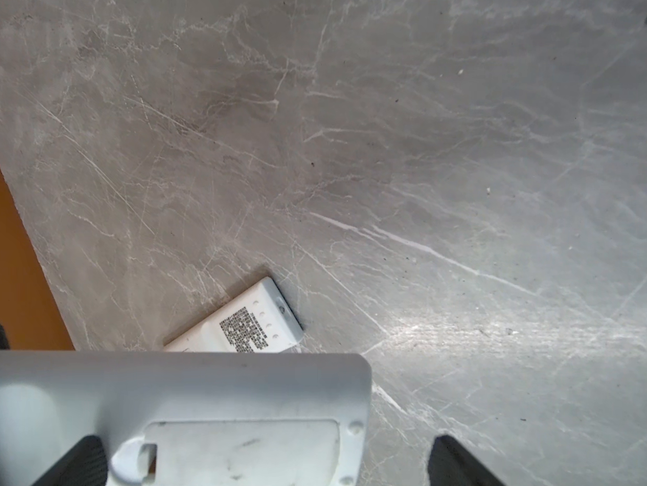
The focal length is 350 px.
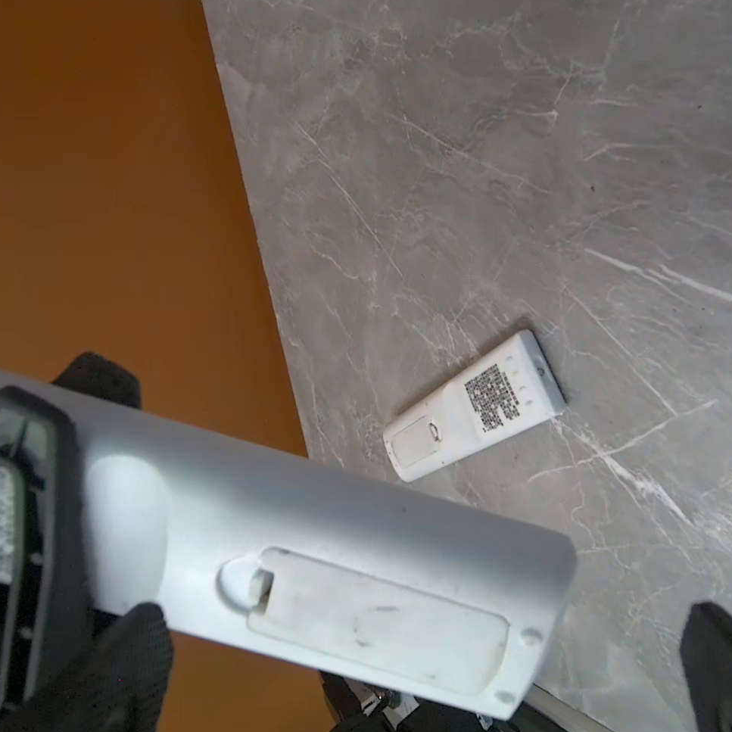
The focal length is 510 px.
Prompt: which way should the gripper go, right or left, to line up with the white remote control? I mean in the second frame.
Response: right

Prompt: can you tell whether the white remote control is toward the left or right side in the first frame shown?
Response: left

